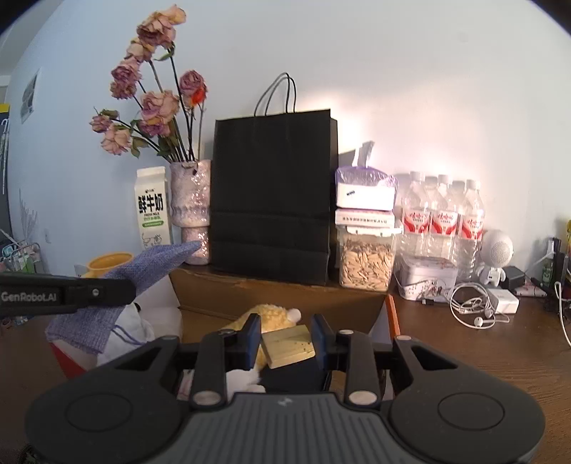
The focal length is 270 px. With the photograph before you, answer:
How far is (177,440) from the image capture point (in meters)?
0.040

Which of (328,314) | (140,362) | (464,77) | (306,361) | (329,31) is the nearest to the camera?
(140,362)

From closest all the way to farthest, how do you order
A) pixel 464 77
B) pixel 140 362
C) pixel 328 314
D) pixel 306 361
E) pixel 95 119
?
pixel 140 362 < pixel 306 361 < pixel 328 314 < pixel 464 77 < pixel 95 119

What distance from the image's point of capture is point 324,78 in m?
0.485

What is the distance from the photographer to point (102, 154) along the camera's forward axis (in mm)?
757

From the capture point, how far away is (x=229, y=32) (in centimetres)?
49.8

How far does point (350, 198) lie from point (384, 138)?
0.194 m

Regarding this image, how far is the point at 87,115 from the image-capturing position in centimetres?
73.8

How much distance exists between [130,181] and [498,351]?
1.017m

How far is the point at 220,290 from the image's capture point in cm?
36.6

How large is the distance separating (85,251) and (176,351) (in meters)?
1.230

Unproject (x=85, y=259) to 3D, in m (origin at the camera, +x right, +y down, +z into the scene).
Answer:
(-0.924, 0.008, 0.968)

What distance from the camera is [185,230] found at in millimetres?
578

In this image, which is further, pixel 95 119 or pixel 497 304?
pixel 95 119

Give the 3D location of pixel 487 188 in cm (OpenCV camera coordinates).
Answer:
(43.9, -15.2, 44.4)

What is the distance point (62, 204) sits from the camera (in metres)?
0.939

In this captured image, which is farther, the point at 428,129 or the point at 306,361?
the point at 428,129

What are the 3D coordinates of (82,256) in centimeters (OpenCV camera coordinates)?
(-94.5, -0.5, 97.1)

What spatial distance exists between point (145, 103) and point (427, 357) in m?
0.564

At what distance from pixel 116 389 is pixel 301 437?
4.6 centimetres

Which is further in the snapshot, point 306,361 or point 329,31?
point 329,31

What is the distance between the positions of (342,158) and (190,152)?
0.325 metres

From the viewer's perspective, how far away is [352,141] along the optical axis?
51.4 centimetres
